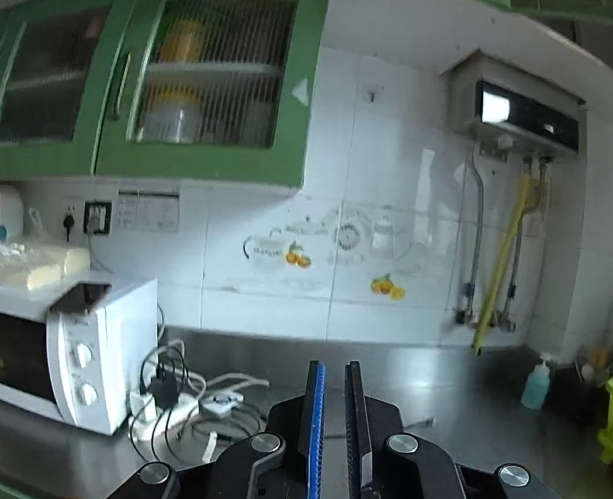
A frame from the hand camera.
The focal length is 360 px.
[request] Give the depth of pixel (541, 236) relative to the camera. Report lengths in cm.
[reply] 93.4 cm
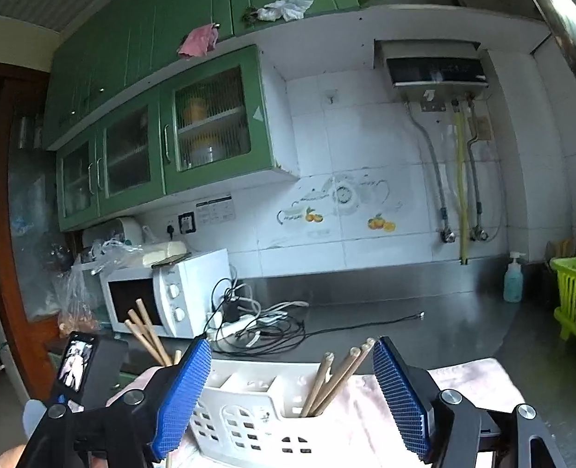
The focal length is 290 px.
[request] Give the depth of pixel (422, 85) relative to the camera. Report lengths in cm.
[reply] 74.6 cm
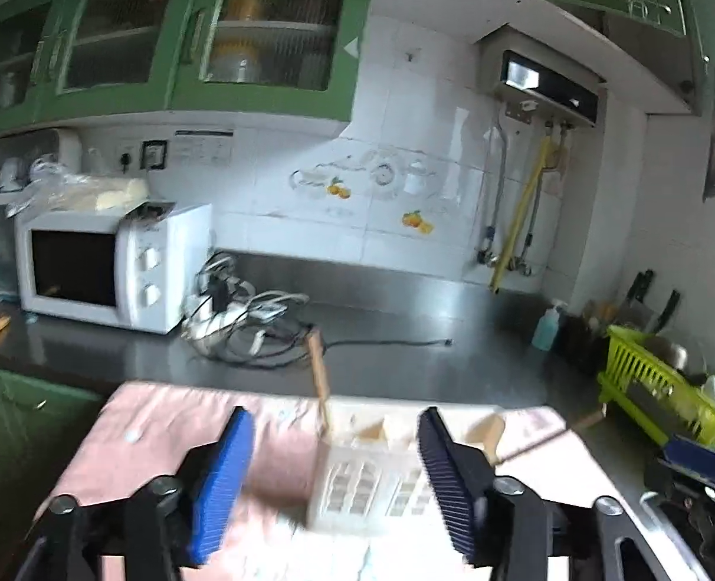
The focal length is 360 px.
[request] Give the depth of pixel (594, 495) relative to the camera. Report lengths in cm.
[reply] 40.4 cm
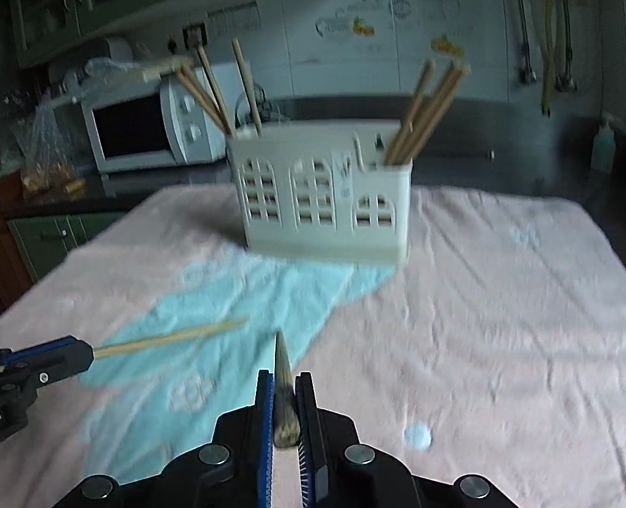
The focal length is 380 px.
[request] Give the depth of pixel (189, 384) relative to the camera. Report lengths in cm.
[reply] 27.6 cm
